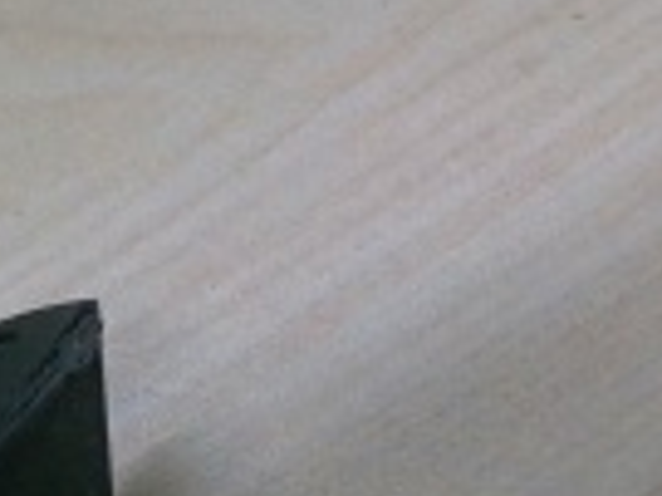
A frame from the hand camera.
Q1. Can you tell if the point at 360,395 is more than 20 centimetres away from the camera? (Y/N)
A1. N

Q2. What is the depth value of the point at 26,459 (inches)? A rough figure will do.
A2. 3 inches

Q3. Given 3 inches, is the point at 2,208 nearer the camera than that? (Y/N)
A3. N

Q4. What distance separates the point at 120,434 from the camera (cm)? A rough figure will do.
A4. 11 centimetres

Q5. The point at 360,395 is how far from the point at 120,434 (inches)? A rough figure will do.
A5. 1 inch

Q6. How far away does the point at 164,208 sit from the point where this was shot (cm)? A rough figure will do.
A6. 12 centimetres

